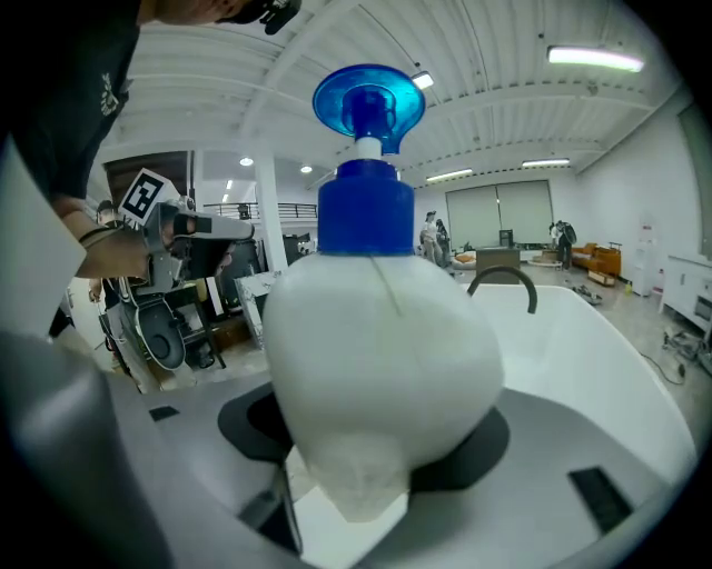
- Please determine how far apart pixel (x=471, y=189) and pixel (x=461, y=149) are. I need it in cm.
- roughly 228 centimeters
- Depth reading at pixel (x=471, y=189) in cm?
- roughly 449 centimeters
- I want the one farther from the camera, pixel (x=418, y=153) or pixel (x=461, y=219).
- pixel (x=461, y=219)
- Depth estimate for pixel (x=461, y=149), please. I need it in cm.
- roughly 274 centimeters
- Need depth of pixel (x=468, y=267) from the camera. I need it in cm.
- roughly 399 centimeters
